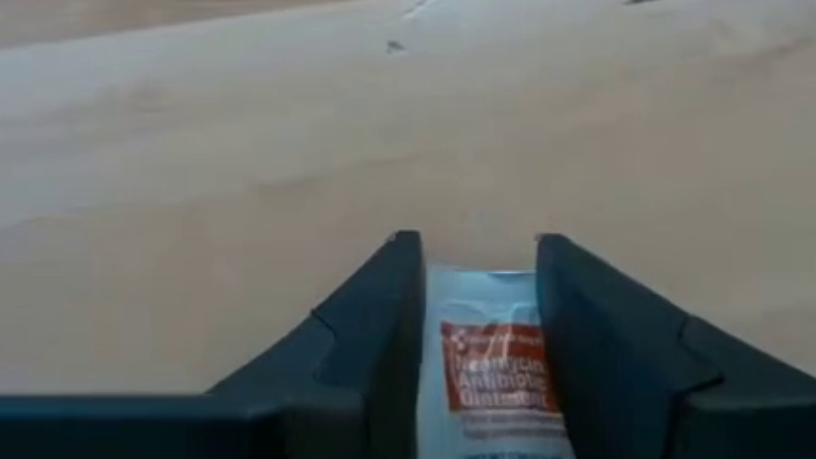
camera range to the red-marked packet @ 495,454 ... 8.4 cm
